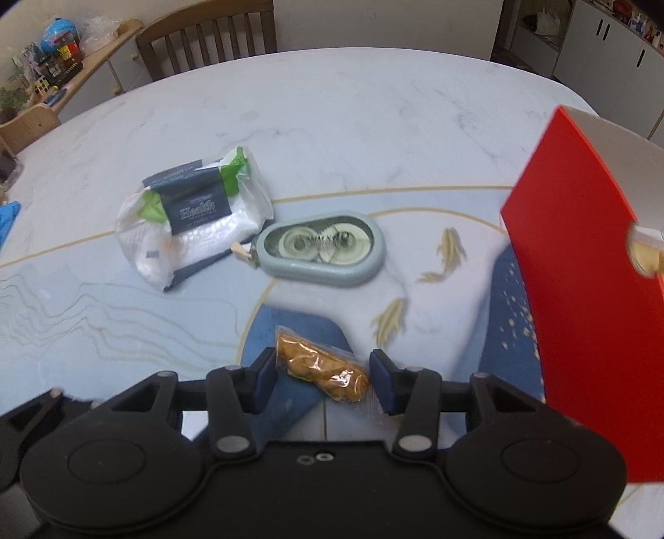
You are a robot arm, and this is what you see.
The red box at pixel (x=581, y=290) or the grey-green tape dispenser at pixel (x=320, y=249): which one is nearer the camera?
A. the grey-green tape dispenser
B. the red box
B.

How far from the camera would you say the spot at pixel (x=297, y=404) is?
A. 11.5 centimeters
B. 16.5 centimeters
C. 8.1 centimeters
B.

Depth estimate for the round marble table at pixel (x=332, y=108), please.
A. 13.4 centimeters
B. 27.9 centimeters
B.

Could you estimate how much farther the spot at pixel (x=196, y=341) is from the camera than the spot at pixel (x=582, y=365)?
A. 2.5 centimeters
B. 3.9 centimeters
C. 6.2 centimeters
C.

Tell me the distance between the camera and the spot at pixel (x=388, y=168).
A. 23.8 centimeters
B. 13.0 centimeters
A.

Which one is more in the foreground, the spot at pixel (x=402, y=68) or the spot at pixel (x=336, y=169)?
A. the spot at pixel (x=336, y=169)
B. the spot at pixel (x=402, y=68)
A.

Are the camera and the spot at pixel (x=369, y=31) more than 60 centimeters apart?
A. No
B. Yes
B.

